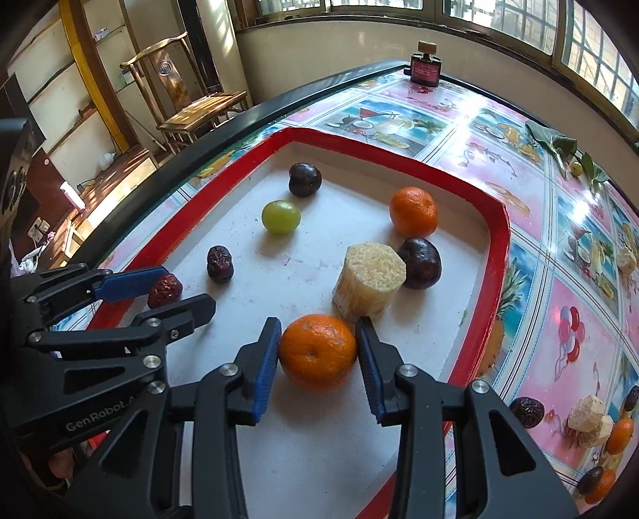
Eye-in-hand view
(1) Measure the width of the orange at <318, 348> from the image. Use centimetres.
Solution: 3.3 centimetres.
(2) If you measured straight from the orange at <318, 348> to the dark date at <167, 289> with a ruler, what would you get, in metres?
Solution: 0.108 metres.
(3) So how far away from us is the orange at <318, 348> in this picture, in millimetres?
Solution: 95 millimetres.
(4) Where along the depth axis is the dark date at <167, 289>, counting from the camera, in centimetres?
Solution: 13.8 centimetres.
